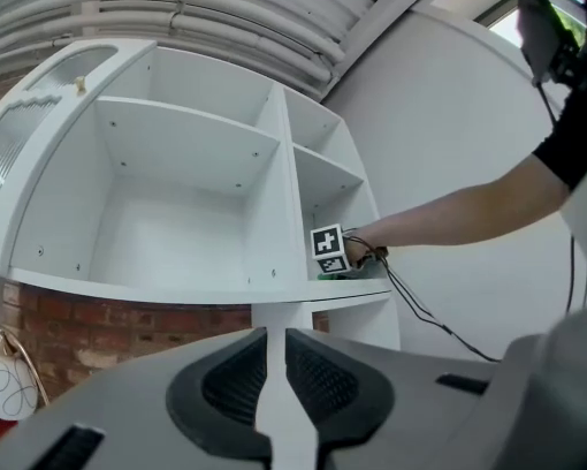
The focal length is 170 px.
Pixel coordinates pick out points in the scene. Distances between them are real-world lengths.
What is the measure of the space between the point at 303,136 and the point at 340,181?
324mm

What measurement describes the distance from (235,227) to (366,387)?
1.623ft

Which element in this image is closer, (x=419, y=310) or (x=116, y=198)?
(x=116, y=198)

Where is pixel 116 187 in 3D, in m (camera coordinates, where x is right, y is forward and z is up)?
(-0.473, 0.329, 0.138)

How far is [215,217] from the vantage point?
0.470 meters

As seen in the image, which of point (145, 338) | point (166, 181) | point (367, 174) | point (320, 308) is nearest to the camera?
point (320, 308)

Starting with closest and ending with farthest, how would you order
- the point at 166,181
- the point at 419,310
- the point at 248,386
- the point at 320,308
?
the point at 248,386 → the point at 320,308 → the point at 166,181 → the point at 419,310

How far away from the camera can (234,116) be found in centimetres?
56.0

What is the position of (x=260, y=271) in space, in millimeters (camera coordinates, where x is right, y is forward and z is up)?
(-69, 359, -77)

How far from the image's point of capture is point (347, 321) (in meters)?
0.487

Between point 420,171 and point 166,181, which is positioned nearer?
point 166,181

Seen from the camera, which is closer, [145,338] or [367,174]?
[145,338]

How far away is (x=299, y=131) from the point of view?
660 mm

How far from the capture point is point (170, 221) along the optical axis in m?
0.395

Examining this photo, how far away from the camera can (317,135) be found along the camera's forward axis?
2.244ft

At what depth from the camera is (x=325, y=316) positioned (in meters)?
0.633

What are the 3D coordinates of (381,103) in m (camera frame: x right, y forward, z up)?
(0.549, 0.878, 0.803)

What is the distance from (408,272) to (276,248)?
2.169 ft

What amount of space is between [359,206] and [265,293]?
0.413 m

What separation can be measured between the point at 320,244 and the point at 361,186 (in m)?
0.282

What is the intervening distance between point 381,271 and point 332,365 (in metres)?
0.420

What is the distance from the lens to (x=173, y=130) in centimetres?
27.7

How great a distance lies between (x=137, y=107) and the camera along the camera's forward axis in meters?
0.205
